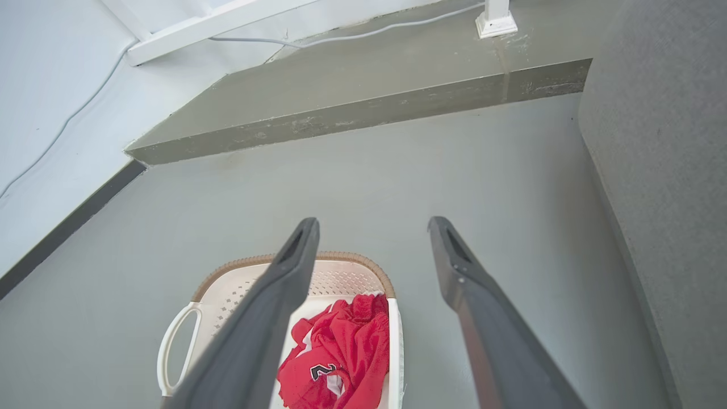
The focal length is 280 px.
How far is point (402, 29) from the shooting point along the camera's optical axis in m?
0.679

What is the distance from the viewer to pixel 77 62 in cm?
62.5

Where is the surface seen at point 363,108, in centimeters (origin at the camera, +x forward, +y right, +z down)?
(59.5, 0.5, -20.6)

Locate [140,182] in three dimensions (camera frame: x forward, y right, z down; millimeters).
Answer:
(832, -672, -68)

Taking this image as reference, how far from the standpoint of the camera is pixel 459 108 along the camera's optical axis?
0.571 m

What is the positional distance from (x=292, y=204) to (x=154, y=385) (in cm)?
41.4

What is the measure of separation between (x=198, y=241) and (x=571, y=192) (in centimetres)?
73.4

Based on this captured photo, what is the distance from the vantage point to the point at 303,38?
83.4cm

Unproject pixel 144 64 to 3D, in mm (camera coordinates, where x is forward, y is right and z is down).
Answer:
(708, -569, -368)

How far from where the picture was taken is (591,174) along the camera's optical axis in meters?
0.432

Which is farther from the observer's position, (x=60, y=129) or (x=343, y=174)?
(x=60, y=129)

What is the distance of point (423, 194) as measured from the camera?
0.507 meters

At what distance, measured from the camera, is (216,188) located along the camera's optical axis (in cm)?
70.2

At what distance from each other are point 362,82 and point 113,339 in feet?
2.519

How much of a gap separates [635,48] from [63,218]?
129.0cm

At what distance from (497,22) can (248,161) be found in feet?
2.105

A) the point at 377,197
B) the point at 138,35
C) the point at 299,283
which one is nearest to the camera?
the point at 299,283

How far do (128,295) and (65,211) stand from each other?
0.436 metres

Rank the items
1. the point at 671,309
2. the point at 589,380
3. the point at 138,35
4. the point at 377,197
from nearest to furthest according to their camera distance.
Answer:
the point at 671,309, the point at 589,380, the point at 377,197, the point at 138,35

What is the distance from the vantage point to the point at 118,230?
74.8 cm

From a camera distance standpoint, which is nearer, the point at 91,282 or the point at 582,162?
the point at 582,162

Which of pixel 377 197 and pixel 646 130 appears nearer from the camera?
pixel 646 130

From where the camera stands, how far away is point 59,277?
0.732m
